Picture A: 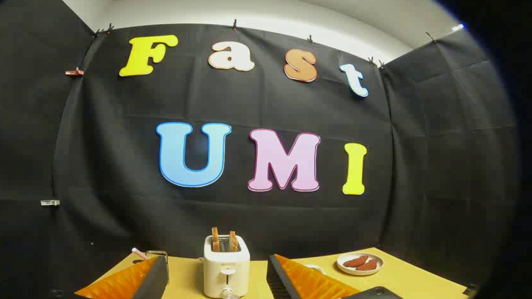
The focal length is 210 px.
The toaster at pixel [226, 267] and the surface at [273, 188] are 49.1 centimetres apart.
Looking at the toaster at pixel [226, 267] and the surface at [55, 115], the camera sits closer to the toaster at pixel [226, 267].
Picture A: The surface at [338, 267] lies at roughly 64.4 centimetres from the camera.
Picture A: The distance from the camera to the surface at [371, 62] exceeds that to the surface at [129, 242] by 76.7 centimetres.
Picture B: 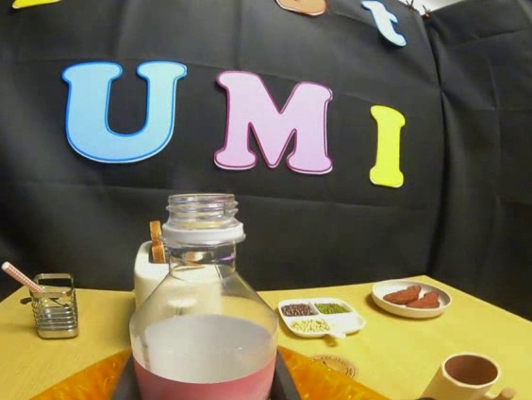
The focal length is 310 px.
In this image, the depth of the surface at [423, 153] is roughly 108.8 centimetres.
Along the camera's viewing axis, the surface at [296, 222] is 84.0 centimetres out.
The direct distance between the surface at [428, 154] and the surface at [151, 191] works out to 102.0 centimetres.
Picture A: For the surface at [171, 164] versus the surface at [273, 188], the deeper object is the surface at [273, 188].
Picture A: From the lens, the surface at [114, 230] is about 62.3 centimetres away.
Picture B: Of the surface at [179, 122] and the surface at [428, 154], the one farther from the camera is the surface at [428, 154].
